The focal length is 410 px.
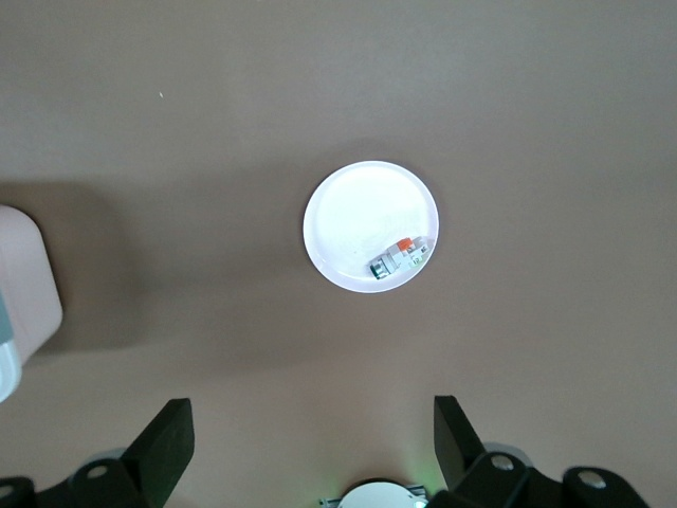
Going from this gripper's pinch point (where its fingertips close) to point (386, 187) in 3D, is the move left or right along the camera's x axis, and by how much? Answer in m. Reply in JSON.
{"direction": "right", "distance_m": 0.073}

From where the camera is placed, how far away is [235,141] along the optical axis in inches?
20.92

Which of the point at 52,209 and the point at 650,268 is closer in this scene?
the point at 52,209

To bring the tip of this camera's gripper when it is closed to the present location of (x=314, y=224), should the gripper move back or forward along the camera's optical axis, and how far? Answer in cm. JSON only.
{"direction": "forward", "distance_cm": 40.0}

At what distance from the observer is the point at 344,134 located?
53.4 cm

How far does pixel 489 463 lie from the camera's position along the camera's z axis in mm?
104

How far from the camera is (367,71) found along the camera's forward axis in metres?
0.512

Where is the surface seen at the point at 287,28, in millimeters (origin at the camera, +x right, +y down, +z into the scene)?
(-65, -276, 493)

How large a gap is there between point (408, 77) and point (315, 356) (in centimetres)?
41.7

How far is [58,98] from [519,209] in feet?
2.042

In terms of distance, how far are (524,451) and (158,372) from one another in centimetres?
63.0

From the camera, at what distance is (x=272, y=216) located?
564 millimetres

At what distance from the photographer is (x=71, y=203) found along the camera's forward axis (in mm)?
547

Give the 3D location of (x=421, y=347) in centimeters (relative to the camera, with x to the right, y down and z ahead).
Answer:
(12.5, 14.3, 63.6)

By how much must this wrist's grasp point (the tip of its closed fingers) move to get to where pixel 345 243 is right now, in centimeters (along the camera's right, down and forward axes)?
(1.7, -7.6, 41.2)

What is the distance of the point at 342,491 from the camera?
2.361 feet

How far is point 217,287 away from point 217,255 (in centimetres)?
4.8

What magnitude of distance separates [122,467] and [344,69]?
1.639ft

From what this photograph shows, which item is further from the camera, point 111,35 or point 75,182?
point 75,182

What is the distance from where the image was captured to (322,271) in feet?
1.880

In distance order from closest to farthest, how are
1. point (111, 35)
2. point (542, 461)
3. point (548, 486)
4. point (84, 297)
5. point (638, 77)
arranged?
point (548, 486), point (111, 35), point (638, 77), point (84, 297), point (542, 461)

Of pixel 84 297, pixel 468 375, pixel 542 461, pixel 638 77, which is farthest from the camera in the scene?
pixel 542 461

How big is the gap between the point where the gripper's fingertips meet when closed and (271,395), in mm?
524

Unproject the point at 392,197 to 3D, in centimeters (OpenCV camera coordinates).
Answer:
(7.1, -7.9, 55.9)

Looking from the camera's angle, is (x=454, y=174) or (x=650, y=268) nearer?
(x=454, y=174)

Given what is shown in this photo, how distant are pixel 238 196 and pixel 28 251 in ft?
0.894

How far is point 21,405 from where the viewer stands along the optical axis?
64.0cm
